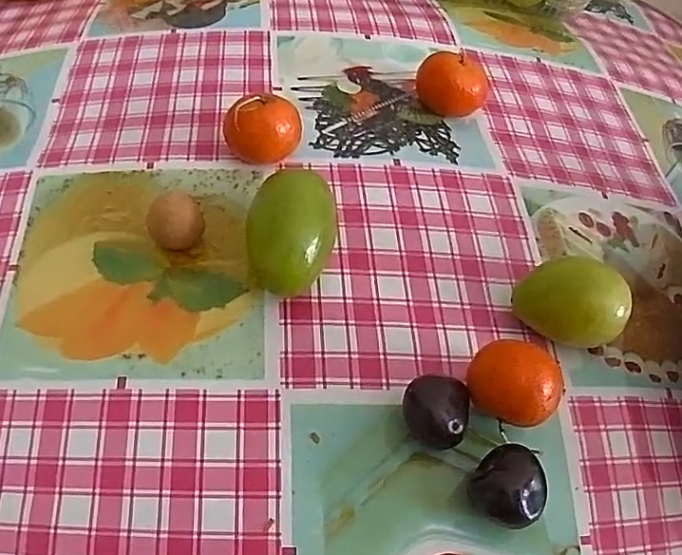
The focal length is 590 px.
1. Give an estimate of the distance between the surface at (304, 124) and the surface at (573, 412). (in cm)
19.8
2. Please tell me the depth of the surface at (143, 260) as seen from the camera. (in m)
0.248
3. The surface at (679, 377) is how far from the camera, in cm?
25.5
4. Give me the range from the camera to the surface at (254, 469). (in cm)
20.0
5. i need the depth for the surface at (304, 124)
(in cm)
31.3
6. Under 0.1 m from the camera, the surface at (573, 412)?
no
